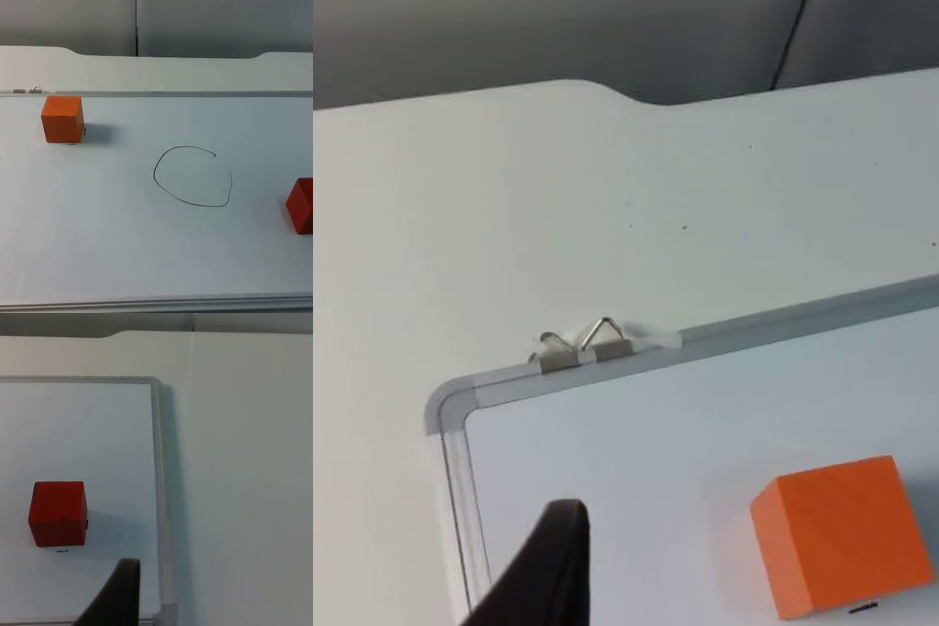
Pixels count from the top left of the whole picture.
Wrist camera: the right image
Q1. I'd like to know the distance between the orange cube at pixel (840, 535) and the point at (313, 434). Give it in millimeters.
A1. 233

Q2. Guess how far the orange cube at pixel (840, 535) is from the lens. Give it in millimeters.
A2. 299

Q3. What is the depth value of the point at (509, 147)? Give it in millimeters.
A3. 449

